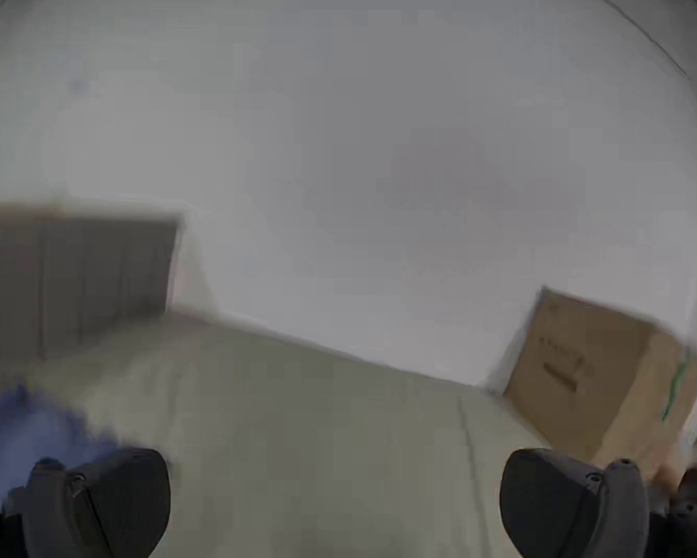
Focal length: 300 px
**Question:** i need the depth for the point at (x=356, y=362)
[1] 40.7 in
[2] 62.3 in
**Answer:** 1

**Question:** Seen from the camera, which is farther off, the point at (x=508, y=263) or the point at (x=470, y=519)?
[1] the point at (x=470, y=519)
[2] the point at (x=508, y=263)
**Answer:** 2

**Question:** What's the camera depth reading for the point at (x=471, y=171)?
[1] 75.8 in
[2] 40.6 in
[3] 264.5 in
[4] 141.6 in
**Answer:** 2

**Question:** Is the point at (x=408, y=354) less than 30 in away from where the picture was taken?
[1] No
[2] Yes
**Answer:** 1

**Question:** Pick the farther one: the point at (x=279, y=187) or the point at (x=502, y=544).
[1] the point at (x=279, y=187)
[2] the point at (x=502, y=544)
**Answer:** 1

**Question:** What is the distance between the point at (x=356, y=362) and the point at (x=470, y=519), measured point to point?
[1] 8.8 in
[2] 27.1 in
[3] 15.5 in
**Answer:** 2

